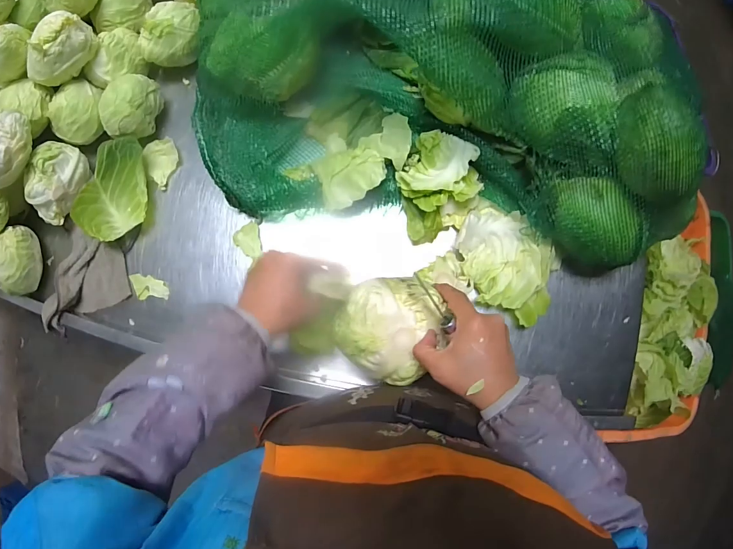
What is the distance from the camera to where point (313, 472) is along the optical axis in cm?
22.4

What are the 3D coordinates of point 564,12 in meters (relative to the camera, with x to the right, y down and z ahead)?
(0.244, -0.302, 0.345)

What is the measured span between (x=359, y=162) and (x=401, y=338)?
229mm

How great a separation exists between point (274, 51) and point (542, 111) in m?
0.324

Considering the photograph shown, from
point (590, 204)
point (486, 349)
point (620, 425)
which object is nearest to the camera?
point (486, 349)

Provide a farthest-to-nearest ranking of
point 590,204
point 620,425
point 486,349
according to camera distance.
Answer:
point 620,425 → point 590,204 → point 486,349

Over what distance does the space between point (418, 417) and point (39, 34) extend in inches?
28.05

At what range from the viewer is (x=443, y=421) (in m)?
0.331

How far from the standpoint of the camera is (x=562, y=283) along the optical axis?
0.511 meters

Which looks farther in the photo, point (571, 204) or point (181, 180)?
point (181, 180)

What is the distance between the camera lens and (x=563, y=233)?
448 mm

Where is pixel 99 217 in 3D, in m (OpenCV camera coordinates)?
(-0.396, -0.082, 0.485)

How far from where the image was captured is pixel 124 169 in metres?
0.501

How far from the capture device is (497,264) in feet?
1.624

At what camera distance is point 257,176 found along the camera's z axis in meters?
0.462

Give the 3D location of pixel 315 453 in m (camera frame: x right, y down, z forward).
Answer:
(-0.032, 0.122, 0.248)

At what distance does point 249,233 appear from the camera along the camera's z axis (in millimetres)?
510

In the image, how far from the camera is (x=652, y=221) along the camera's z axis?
1.249 feet

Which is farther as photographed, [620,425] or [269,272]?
[620,425]

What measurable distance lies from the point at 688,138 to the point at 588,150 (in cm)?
12.5

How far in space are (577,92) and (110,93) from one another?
61.7cm

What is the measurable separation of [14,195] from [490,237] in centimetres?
78.1

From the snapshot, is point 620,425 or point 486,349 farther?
point 620,425
